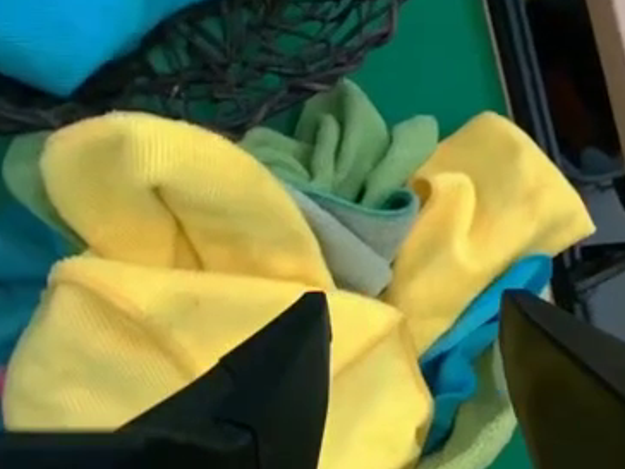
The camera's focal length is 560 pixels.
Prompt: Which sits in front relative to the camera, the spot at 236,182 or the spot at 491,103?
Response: the spot at 236,182

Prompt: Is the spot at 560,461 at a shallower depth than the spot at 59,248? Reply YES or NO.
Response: YES

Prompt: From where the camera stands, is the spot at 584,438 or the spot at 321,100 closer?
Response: the spot at 584,438

